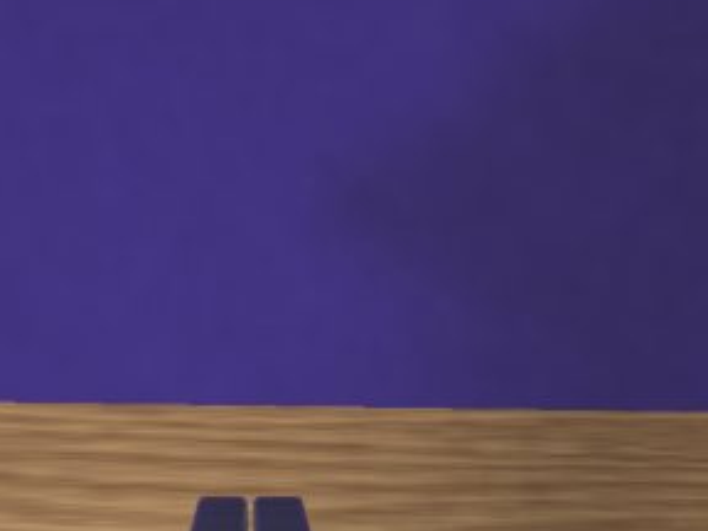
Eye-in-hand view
Q1. I want to know how far point (131, 291) is from the camera.
(A) 0.39 metres
(B) 0.23 metres
A1. (B) 0.23 metres

Q2. Could you work out the distance between point (532, 303) and point (161, 274)?
(A) 0.10 metres
(B) 0.05 metres
A2. (A) 0.10 metres

Q3. what is distance of point (532, 303) to the camera
(A) 0.41 metres
(B) 0.25 metres
(C) 0.69 metres
A3. (B) 0.25 metres

Q4. So how far away from us is point (605, 15) in this picture?
(A) 0.31 metres
(B) 0.47 metres
(C) 0.21 metres
(D) 0.14 metres
A4. (A) 0.31 metres

Q5. I want to know how far point (161, 274) is from the camera.
(A) 0.11 metres
(B) 0.24 metres
(C) 0.05 metres
A5. (B) 0.24 metres

Q6. what depth is point (126, 424) at
(A) 0.33 metres
(B) 0.21 metres
A6. (B) 0.21 metres

